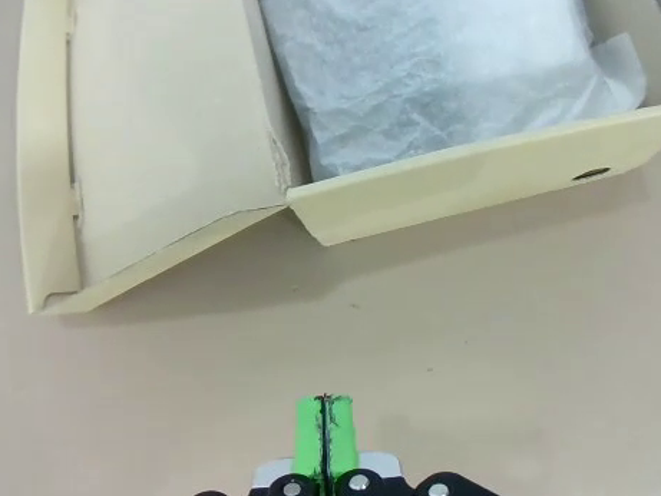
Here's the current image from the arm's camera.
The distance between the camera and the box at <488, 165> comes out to 22.6cm.
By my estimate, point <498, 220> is 32.2cm from the camera.
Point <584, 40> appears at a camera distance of 25.6cm.
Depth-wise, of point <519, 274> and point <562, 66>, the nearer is point <562, 66>.
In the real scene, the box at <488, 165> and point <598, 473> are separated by 21.9cm, point to point.
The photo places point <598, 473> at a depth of 28.6cm.
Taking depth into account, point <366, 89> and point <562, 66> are 11.0cm apart.
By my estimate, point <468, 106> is 26.2cm from the camera.
